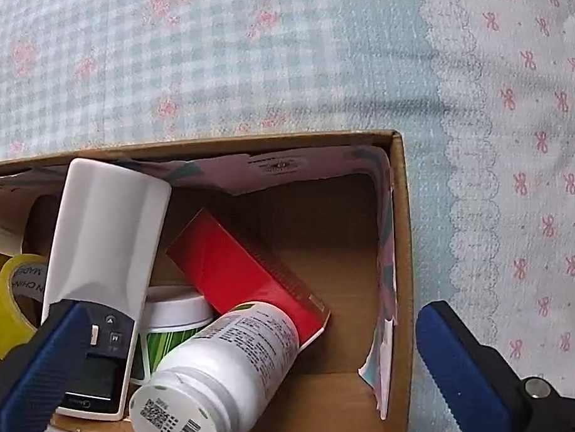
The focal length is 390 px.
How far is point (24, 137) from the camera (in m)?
0.350
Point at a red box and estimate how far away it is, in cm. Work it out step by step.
Location: (246, 269)
Opposite edges: (182, 230), (310, 339)
Size in pixels = √((310 - 182)² + (339 - 230)²) = 168 px
Physical size ≈ 10.5 cm
Distance = focal length · physical size / size in pixels = 390 · 10.5 / 168 = 24.4 cm
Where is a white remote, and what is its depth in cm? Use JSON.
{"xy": [106, 243], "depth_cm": 19.4}
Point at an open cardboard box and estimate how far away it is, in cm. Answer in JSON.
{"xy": [397, 394], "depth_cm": 14.9}
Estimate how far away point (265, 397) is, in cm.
15.7
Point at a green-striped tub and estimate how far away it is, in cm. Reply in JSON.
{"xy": [173, 328], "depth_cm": 22.0}
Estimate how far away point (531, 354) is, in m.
0.203
